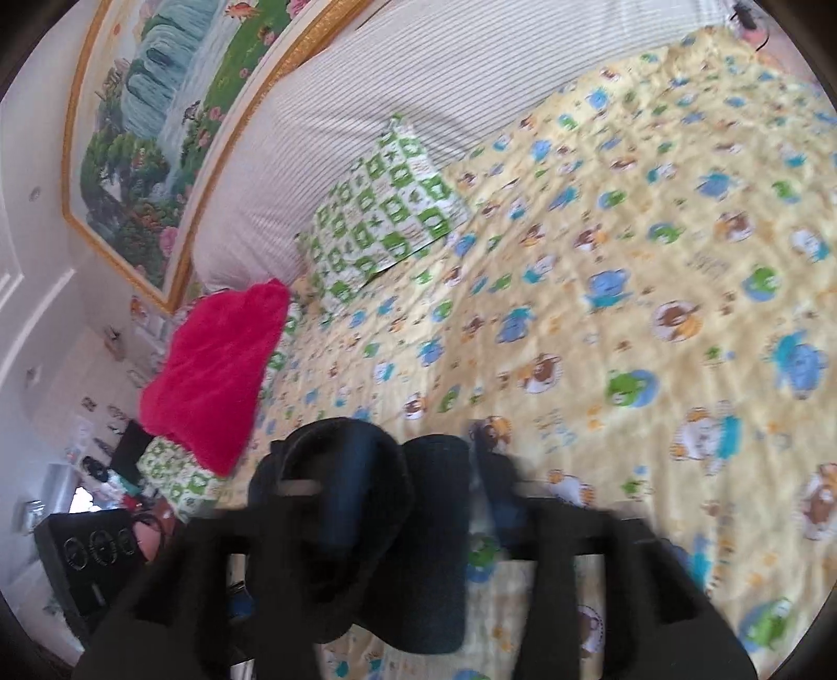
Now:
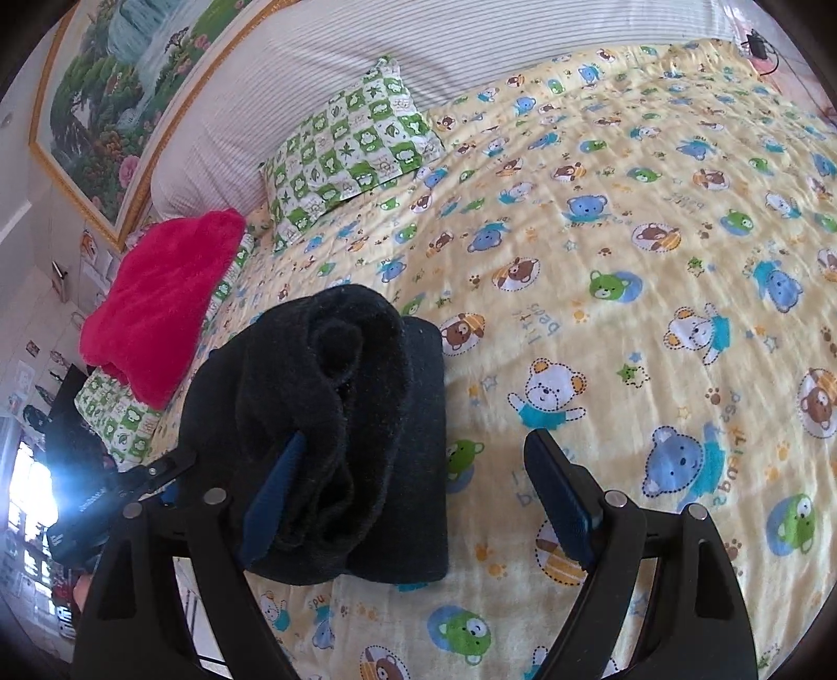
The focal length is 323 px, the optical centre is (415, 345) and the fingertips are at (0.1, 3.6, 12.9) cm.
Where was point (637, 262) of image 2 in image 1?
[655, 356]
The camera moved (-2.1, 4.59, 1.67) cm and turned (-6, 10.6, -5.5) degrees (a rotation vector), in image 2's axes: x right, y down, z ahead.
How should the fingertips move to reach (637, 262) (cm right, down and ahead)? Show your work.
Match in image 1: (655, 356)
Lens distortion: too large to triangulate
Depth by eye ≈ 14.0 cm
Right of the camera ≈ 12.0 cm
Down from the camera ≈ -4.5 cm
Offset = (right, down, depth) - fingertips = (12.0, -4.5, 14.0) - (0.1, 3.6, 12.9) = (11.9, -8.1, 1.1) cm
Between the fingers? no
